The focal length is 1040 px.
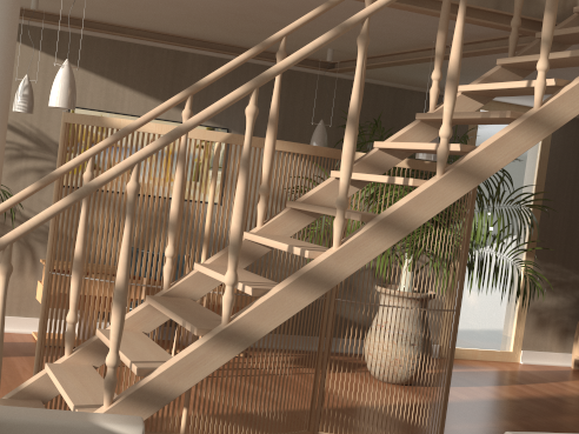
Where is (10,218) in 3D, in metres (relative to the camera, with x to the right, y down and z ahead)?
(-2.16, 0.01, 8.09)

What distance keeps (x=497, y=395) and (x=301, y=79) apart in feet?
10.1

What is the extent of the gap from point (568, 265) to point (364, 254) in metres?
6.29

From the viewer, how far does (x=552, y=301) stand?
32.6 feet

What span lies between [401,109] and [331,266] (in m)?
5.28

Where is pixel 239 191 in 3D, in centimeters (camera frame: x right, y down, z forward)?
(-19, -10, 397)

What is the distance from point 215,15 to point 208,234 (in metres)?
2.43

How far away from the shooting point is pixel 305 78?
887cm

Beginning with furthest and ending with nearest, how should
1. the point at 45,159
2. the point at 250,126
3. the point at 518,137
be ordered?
1. the point at 45,159
2. the point at 518,137
3. the point at 250,126

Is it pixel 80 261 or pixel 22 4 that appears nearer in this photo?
pixel 80 261

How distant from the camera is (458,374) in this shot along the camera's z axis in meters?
8.76

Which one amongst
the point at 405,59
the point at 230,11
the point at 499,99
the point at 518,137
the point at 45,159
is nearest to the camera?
the point at 518,137

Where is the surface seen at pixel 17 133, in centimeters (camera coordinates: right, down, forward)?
(-209, -64, 807)

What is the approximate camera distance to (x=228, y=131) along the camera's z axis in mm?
8668

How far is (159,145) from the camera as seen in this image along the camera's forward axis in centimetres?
385

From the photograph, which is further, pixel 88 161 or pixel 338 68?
pixel 338 68

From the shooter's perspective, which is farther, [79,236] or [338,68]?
[338,68]

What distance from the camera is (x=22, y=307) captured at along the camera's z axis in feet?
26.9

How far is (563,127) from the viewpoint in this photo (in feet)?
32.2

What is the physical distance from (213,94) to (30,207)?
1735mm

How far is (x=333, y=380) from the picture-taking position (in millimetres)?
7803

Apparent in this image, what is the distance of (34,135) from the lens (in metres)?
8.12

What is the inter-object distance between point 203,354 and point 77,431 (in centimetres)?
67
